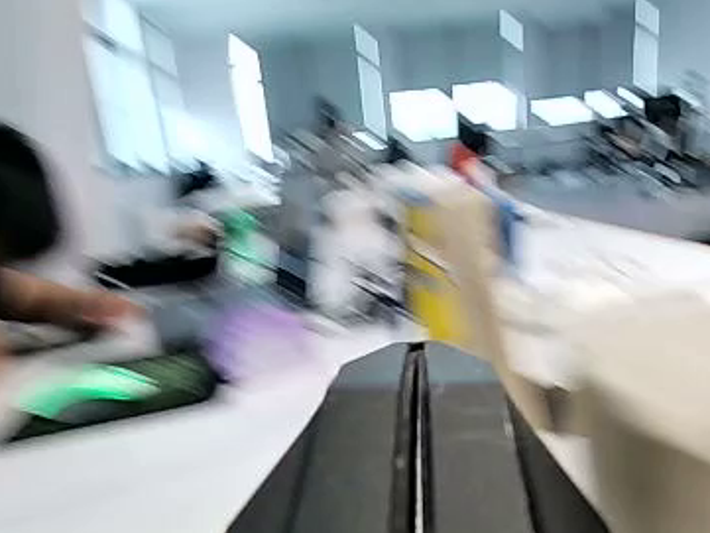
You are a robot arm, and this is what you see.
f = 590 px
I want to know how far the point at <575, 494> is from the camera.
about 6.0 cm
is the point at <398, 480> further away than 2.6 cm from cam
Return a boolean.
true
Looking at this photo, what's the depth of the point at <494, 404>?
about 7.2 cm
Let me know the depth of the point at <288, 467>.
about 6.6 cm
